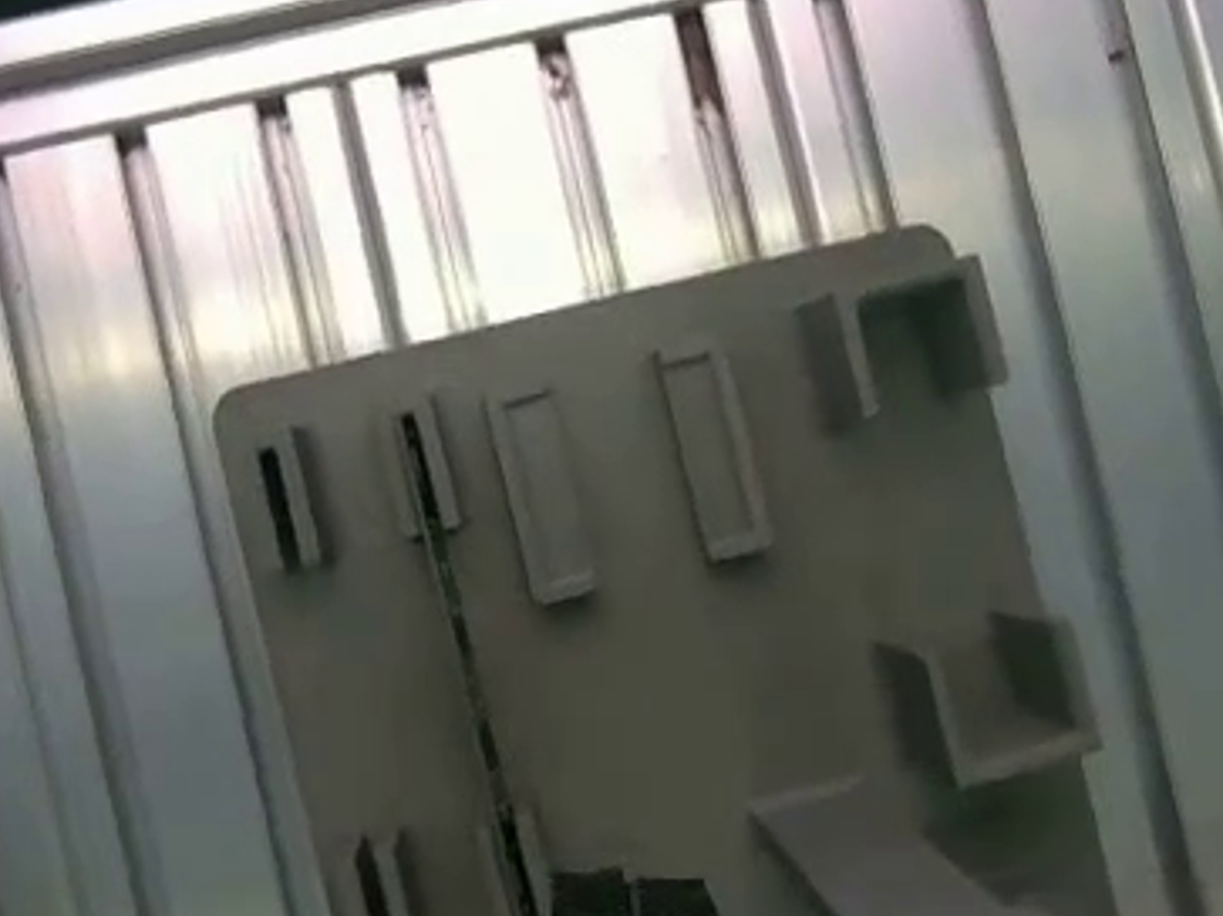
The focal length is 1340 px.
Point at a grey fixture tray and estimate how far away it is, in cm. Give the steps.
Location: (779, 671)
Opposite edges: (309, 805), (1055, 623)
Size in the image = √((1055 − 309)² + (805 − 623)²) = 768 px
True size ≈ 19.8 cm
Distance = focal length × true size ÷ size in the image = 1340 × 19.8 ÷ 768 = 34.5 cm
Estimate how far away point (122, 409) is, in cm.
36.6
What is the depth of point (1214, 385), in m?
0.374
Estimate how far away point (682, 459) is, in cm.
35.3
